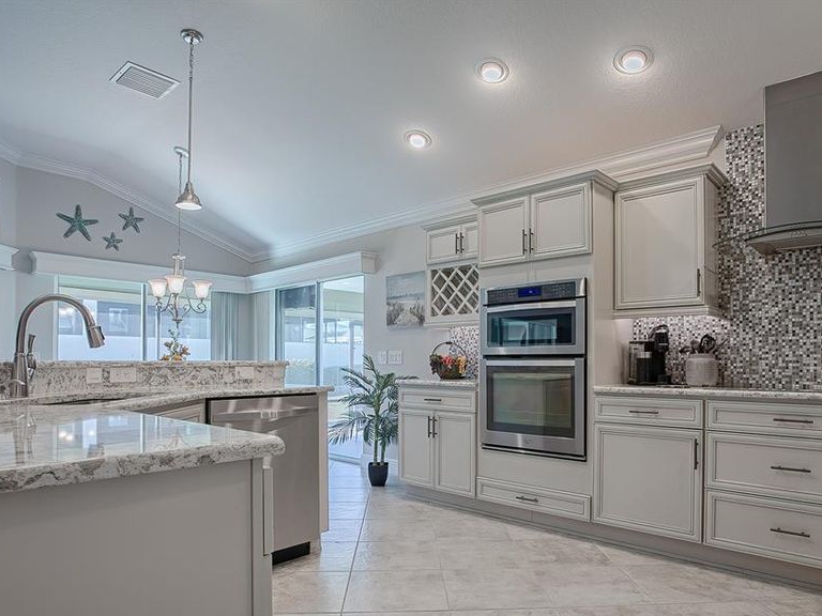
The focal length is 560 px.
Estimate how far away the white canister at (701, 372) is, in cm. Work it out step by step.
Edges: (684, 370), (719, 370)
Actual span ≈ 20.7 cm
Span in the image = 719 - 684 = 35 px
Distance from the camera = focal length × actual span / span in the image = 560 × 20.7 / 35 = 331.2 cm
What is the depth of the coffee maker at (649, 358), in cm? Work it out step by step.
Edges: (658, 324), (658, 385)
Actual span ≈ 38.3 cm
Span in the image = 385 - 324 = 61 px
Distance from the camera = focal length × actual span / span in the image = 560 × 38.3 / 61 = 351.6 cm
